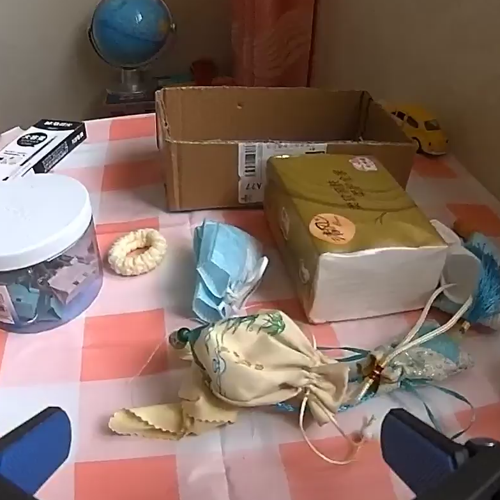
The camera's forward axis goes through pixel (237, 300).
Q: in camera coordinates (x right, y down, z forward), what is the position of the white-lidded jar? use metres.
A: (-0.123, -0.036, 0.272)
Q: Where in 3D space is the cream scrunchie, relative to the camera? Use the camera axes x right, y down, z forward and give the answer in metres.
A: (-0.073, -0.026, 0.346)
Q: Relative to the camera, where is the cream drawstring pouch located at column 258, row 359? Axes are x right, y down, z forward; units are metres.
A: (0.016, 0.031, 0.244)
